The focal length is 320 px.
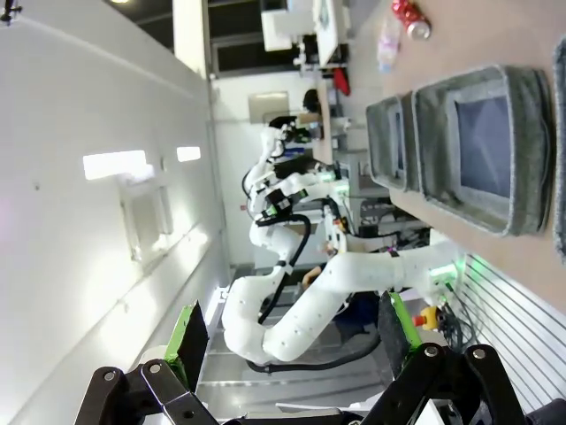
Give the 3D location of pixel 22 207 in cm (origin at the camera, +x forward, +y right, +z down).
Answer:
(138.0, -141.3, -6.6)

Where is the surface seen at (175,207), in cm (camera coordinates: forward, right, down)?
(354.6, -118.4, -13.7)

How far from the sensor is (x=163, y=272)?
3052 millimetres

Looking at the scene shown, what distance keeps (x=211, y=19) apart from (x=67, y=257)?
481.8cm

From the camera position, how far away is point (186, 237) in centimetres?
373.4

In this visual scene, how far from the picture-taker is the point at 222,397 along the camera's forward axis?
308.6 centimetres

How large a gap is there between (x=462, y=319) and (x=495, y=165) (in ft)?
1.831

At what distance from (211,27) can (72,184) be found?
4301 mm

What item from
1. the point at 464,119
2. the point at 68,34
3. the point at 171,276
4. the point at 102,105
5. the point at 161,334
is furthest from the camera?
the point at 171,276

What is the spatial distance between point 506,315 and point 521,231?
16.05 inches

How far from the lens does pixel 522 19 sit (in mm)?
286

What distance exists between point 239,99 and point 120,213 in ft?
11.124

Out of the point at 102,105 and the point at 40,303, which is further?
the point at 102,105

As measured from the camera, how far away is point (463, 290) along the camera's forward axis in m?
0.805

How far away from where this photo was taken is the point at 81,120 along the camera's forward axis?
194.3 cm

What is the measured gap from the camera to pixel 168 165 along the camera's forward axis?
3.455 meters

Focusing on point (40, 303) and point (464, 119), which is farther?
point (40, 303)

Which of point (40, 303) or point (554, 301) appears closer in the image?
point (554, 301)

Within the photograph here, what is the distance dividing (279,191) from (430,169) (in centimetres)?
52.0

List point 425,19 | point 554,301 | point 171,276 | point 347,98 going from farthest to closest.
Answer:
point 347,98 → point 171,276 → point 425,19 → point 554,301

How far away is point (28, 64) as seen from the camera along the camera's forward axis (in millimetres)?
1343

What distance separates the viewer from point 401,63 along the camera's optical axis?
2.506 ft

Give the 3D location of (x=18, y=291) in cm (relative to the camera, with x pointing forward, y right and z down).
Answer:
(127.8, -138.1, 37.9)
